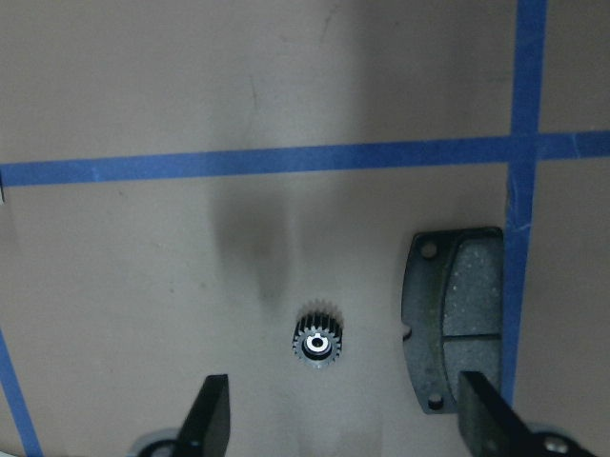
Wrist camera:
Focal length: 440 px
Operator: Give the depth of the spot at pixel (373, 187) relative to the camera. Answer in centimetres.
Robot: 17.6 centimetres
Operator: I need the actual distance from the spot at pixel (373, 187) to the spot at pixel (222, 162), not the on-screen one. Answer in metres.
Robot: 0.061 metres
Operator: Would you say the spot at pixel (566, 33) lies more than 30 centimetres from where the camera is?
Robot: No
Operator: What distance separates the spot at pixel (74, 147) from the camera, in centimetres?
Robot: 18.0 centimetres
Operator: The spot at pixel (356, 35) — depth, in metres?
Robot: 0.158 metres
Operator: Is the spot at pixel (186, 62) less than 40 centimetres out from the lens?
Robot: Yes
